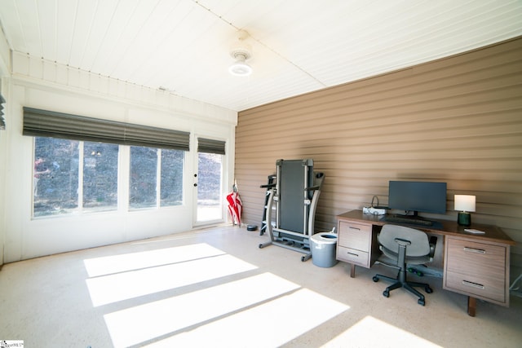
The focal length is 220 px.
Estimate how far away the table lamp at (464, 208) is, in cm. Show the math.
Edge pixels: (464, 194), (464, 226)
Physical size ≈ 37.2 cm
Size in the image = 226 - 194 = 32 px
Distance = focal length · physical size / size in the image = 220 · 37.2 / 32 = 255.8 cm
